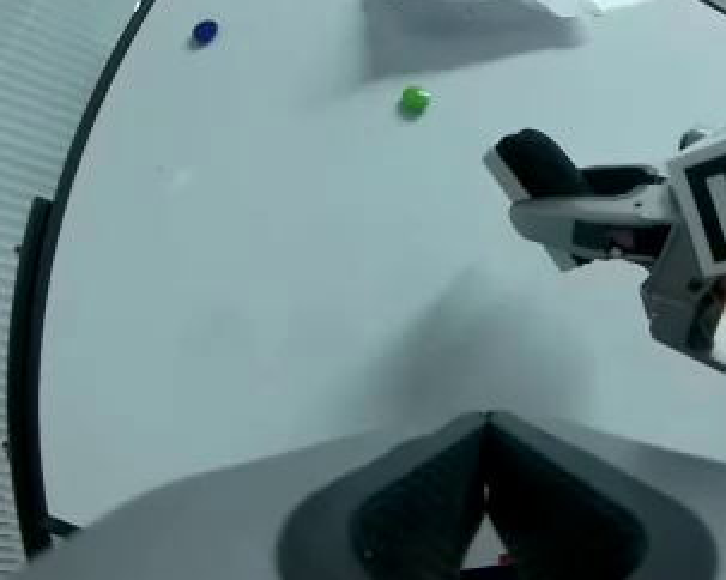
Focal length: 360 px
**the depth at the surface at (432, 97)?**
Roughly 31.6 cm from the viewpoint.

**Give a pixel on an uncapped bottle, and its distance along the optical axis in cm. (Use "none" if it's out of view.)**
none

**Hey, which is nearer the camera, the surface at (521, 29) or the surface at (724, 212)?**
Should be the surface at (724, 212).

